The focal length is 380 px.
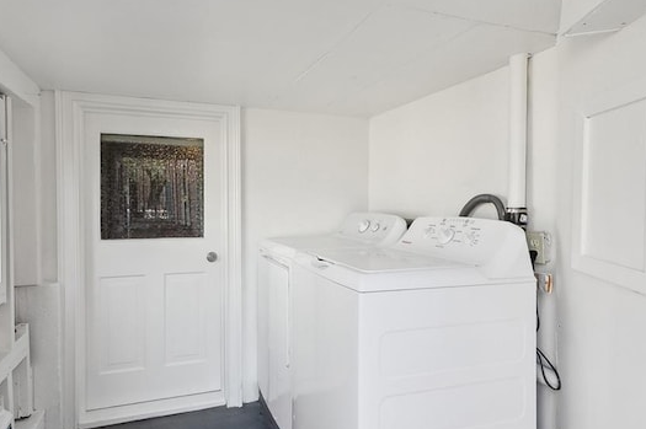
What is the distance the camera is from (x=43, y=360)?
2025mm

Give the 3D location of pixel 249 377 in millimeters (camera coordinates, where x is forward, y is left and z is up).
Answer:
(2560, 494, -1073)

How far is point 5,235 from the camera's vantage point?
1648 millimetres

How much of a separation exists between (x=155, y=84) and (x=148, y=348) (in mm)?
1593

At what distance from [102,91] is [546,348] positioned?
2476 millimetres

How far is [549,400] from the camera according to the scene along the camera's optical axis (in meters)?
1.56

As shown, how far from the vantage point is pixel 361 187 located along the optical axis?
281 centimetres

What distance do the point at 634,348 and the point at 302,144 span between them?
2.00 m

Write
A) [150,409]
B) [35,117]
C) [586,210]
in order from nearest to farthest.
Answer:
[586,210] < [35,117] < [150,409]

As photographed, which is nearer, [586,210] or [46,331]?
[586,210]

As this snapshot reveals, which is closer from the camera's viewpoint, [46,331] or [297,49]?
[297,49]

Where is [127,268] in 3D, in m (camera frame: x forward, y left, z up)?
(2.29, 1.20, -0.33)

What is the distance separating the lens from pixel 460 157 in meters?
1.94

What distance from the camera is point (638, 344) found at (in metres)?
1.11

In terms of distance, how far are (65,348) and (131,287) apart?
46 centimetres

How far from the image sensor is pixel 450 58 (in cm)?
161

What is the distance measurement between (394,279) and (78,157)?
191 cm

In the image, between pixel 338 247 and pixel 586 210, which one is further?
pixel 338 247

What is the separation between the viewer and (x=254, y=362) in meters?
2.57

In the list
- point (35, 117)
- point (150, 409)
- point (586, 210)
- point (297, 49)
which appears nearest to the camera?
point (586, 210)

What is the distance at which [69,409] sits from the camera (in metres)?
2.15

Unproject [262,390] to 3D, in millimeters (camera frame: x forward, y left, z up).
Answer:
(2455, 387, -1102)

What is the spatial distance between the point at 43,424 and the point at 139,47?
6.62ft
